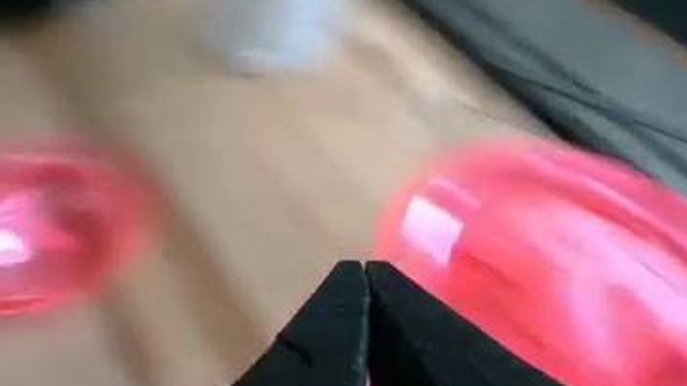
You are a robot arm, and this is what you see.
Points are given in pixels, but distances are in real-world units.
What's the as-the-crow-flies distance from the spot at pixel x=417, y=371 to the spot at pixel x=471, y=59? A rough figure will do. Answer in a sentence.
The distance of the spot at pixel x=417, y=371 from the spot at pixel x=471, y=59 is about 599mm.

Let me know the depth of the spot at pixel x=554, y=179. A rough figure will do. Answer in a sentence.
The distance from the camera to the spot at pixel x=554, y=179 is 292mm.

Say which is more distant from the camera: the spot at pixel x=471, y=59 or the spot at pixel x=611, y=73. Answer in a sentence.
Comparing the spot at pixel x=611, y=73 and the spot at pixel x=471, y=59, the more distant object is the spot at pixel x=611, y=73.

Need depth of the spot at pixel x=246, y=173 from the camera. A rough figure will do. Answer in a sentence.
The range from the camera to the spot at pixel x=246, y=173 is 493mm.

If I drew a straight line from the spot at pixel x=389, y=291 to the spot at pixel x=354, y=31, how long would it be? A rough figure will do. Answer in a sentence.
Taking depth into account, the spot at pixel x=389, y=291 and the spot at pixel x=354, y=31 are 598mm apart.

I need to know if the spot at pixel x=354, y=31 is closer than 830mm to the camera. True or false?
true

